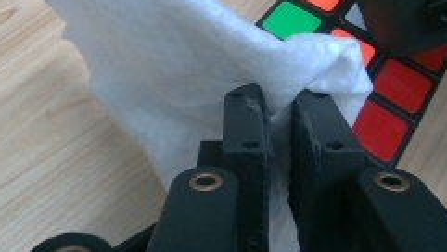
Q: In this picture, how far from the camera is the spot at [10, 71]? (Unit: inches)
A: 7 inches
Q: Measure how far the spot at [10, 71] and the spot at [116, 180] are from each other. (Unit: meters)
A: 0.07 meters
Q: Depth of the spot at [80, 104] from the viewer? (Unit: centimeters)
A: 17 centimeters
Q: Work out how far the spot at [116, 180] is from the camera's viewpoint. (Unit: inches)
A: 6 inches
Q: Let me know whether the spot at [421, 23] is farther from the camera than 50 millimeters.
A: yes
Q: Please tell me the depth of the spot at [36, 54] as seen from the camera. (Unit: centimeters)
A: 18 centimeters
